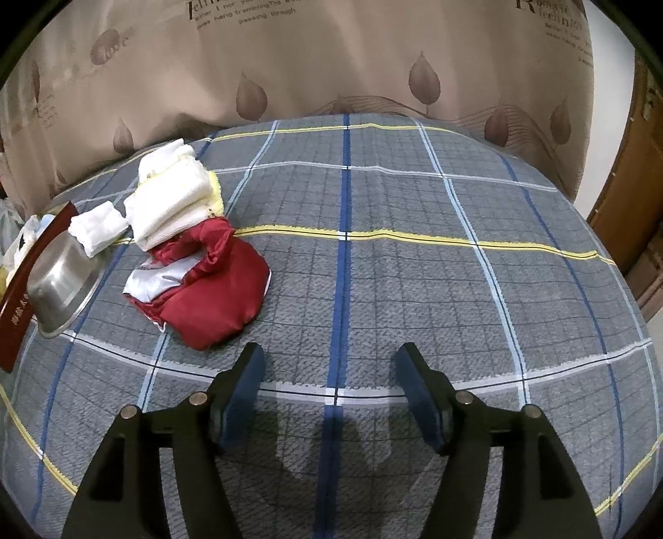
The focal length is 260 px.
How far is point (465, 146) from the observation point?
269mm

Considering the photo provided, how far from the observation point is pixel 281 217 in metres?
0.19

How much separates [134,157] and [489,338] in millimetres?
571

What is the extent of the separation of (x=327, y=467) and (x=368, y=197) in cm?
19.7

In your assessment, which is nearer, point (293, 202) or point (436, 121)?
point (293, 202)

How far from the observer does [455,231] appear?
0.18 meters

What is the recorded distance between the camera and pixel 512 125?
0.31 metres

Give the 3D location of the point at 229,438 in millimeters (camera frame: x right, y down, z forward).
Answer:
(-30, 47, 62)

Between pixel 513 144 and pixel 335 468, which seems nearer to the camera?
pixel 335 468

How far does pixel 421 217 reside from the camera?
194mm

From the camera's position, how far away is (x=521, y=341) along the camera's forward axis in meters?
0.12

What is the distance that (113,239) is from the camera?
0.600 feet

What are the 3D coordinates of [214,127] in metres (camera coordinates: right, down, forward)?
(-0.191, -0.251, 0.331)

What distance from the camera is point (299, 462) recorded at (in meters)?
0.09

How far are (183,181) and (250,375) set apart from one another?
0.14 m

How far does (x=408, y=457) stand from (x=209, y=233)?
0.14 meters

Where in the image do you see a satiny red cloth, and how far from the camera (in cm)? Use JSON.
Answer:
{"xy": [207, 290], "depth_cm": 11.6}

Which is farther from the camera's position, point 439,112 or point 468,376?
point 439,112
